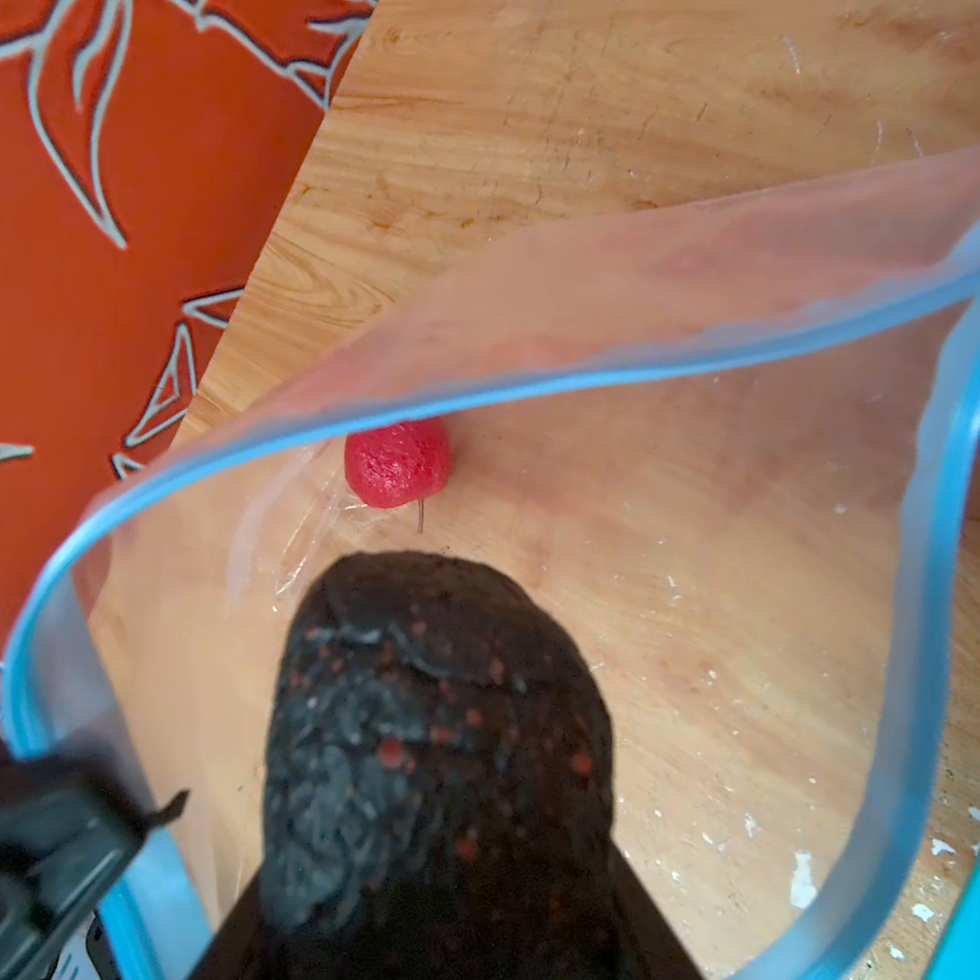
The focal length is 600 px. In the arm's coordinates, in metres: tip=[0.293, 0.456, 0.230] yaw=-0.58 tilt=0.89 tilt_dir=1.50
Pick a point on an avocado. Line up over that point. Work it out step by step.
Avocado: pixel (433, 746)
Where the gripper would land: (680, 757)
Offset right in the image ≈ 0.018 m (as if seen from straight overhead; perspective puts the point's pixel left of the landing spot)
Offset up in the image ≈ 0.019 m
Image right, in the arm's axes = (cos(yaw), sin(yaw)) = (cos(-0.58), sin(-0.58)) = (0.836, -0.548)
Image up, in the arm's axes = (-sin(yaw), cos(yaw)) = (0.548, 0.836)
Move = offset right * image right + offset up * image up = 0.018 * (0.836, -0.548) + 0.019 * (0.548, 0.836) = (0.025, 0.006) m
Target = tip + move = (0.293, 0.456) + (0.025, 0.006) = (0.318, 0.462) m
Length of the move = sqrt(0.025^2 + 0.006^2) = 0.026 m
Lined up before the move (within 0.02 m)? 0.026 >= 0.02, so no
